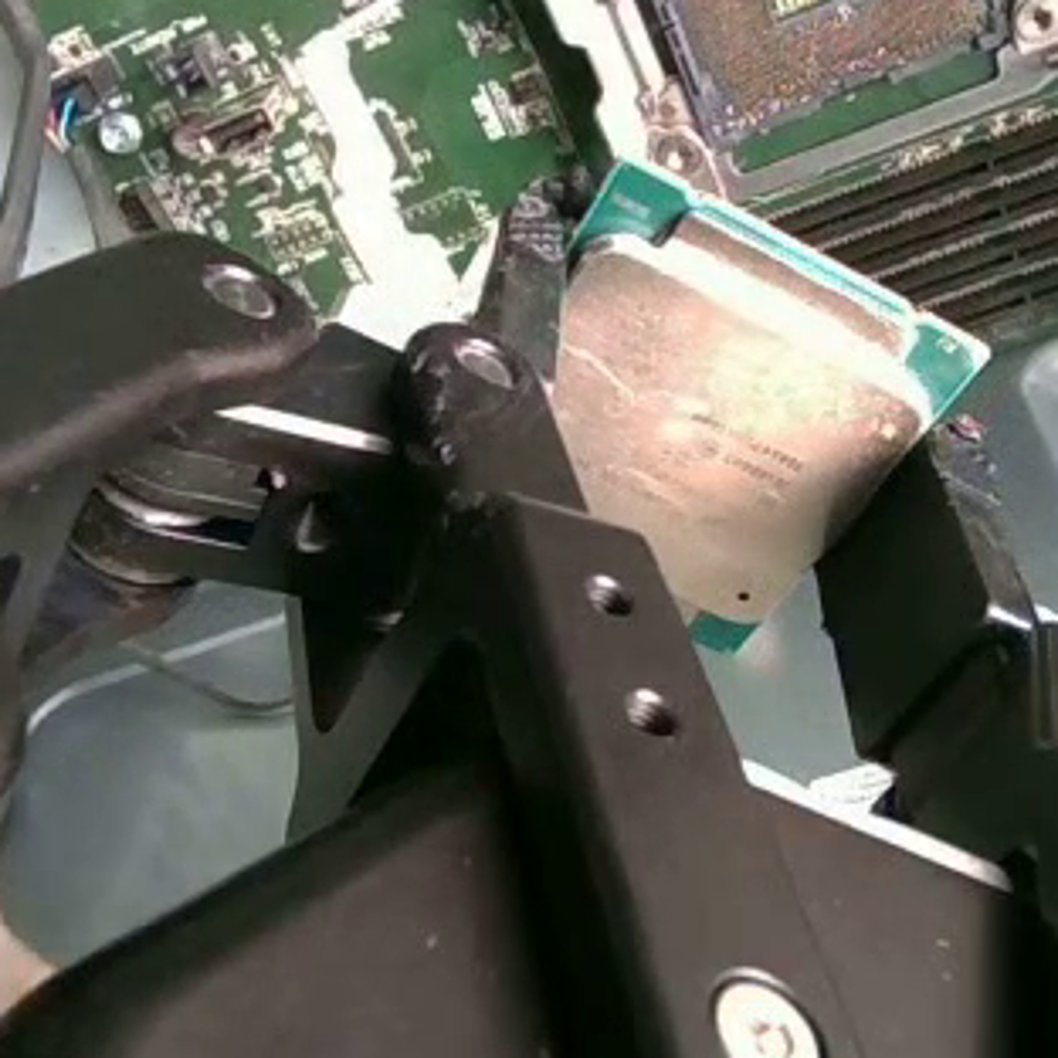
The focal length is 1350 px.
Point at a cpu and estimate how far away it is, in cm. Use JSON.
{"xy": [720, 415], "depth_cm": 14.5}
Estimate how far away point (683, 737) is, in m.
0.079
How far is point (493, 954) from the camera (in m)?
0.069
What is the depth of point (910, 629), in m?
0.133
